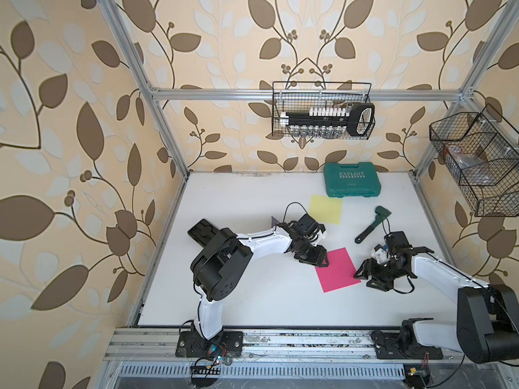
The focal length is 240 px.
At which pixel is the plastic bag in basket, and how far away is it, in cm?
(474, 170), 71.1 cm
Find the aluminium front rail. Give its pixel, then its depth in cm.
(313, 344), 75.9 cm
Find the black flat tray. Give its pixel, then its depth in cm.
(205, 230), 101.4 cm
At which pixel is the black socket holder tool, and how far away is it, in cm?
(358, 118), 85.4 cm
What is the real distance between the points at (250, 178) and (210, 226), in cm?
32.5
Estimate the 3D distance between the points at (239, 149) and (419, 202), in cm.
87.3
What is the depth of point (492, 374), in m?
0.701
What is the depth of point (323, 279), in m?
0.866
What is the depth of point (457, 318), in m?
0.465
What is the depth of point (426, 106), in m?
0.994
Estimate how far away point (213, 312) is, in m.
0.575
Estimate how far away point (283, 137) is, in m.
1.117
